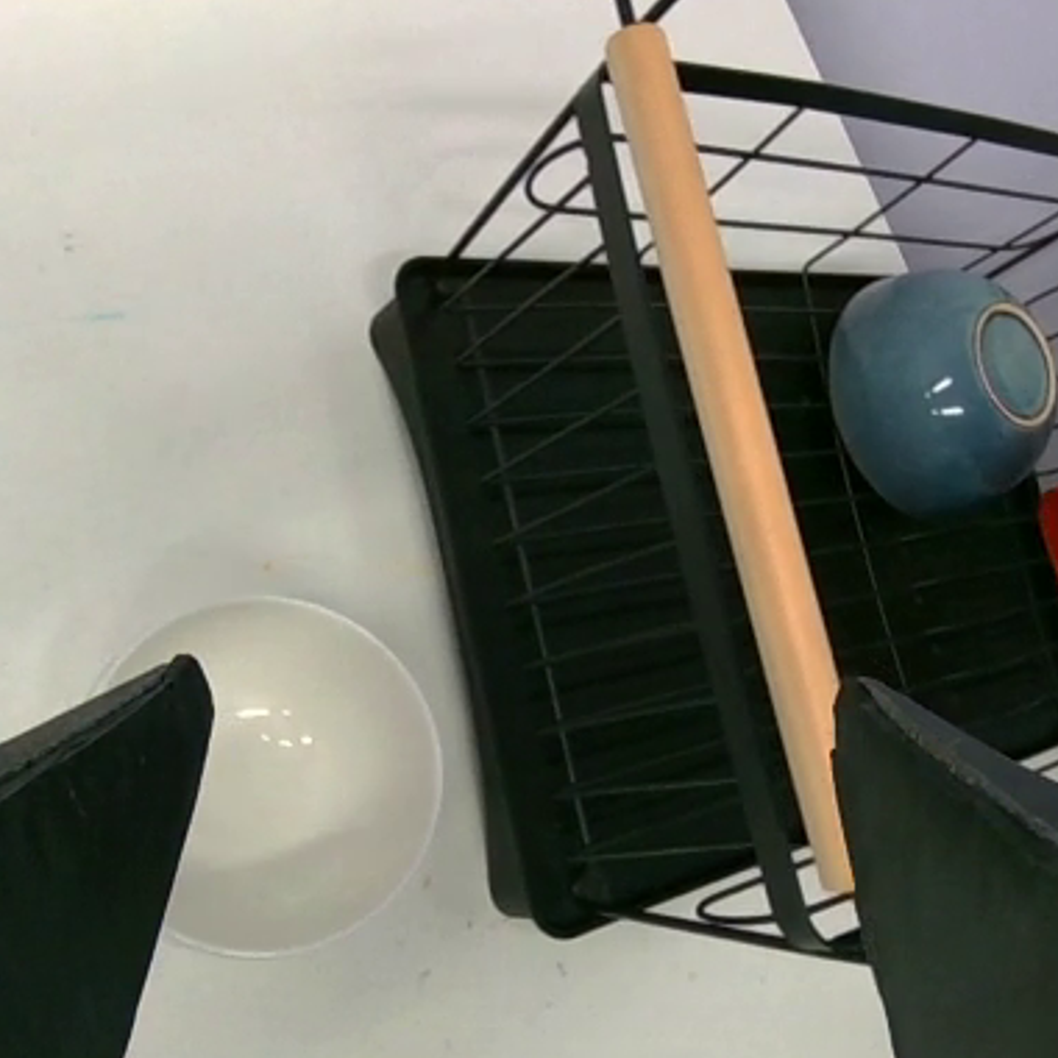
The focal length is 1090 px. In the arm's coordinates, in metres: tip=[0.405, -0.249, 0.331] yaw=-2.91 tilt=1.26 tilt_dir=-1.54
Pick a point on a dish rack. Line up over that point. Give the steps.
Dish rack: pixel (630, 753)
Going straight down, the gripper lands at: (94, 832)
Offset right in the picture ≈ 0.219 m
Offset up in the picture ≈ 0.047 m
Picture right, in the arm's axes = (cos(yaw), sin(yaw)) = (cos(-2.91), sin(-2.91)) = (-0.973, -0.230)
Picture up, in the arm's axes = (-sin(yaw), cos(yaw)) = (0.230, -0.973)
Move = offset right × picture right + offset up × picture up = 0.219 × (-0.973, -0.230) + 0.047 × (0.230, -0.973) = (-0.202, -0.096) m
New position = tip + move = (0.405, -0.249) + (-0.202, -0.096) = (0.203, -0.345) m
Length of the move = √((-0.202)² + (-0.096)²) = 0.224 m
Lined up already (within 0.02 m)? 0.224 ≥ 0.02, so no
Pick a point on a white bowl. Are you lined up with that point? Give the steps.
White bowl: pixel (321, 789)
Going straight down, the gripper lands at: (94, 832)
Offset right in the picture ≈ 0.070 m
Offset up in the picture ≈ 0.017 m
Picture right, in the arm's axes = (cos(yaw), sin(yaw)) = (cos(-2.91), sin(-2.91)) = (-0.973, -0.230)
Picture up, in the arm's axes = (-sin(yaw), cos(yaw)) = (0.230, -0.973)
Move = offset right × picture right + offset up × picture up = 0.070 × (-0.973, -0.230) + 0.017 × (0.230, -0.973) = (-0.064, -0.033) m
New position = tip + move = (0.405, -0.249) + (-0.064, -0.033) = (0.341, -0.282) m
Length of the move = √((-0.064)² + (-0.033)²) = 0.072 m
Lined up (within 0.02 m)? 0.072 ≥ 0.02, so no
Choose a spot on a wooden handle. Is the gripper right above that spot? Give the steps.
Wooden handle: pixel (655, 115)
Going straight down, the gripper lands at: (94, 832)
Offset right in the picture ≈ 0.082 m
Offset up in the picture ≈ 0.189 m
Picture right, in the arm's axes = (cos(yaw), sin(yaw)) = (cos(-2.91), sin(-2.91)) = (-0.973, -0.230)
Picture up, in the arm's axes = (-sin(yaw), cos(yaw)) = (0.230, -0.973)
Move = offset right × picture right + offset up × picture up = 0.082 × (-0.973, -0.230) + 0.189 × (0.230, -0.973) = (-0.036, -0.203) m
New position = tip + move = (0.405, -0.249) + (-0.036, -0.203) = (0.369, -0.452) m
Length of the move = √((-0.036)² + (-0.203)²) = 0.206 m
Lined up (within 0.02 m)? 0.206 ≥ 0.02, so no
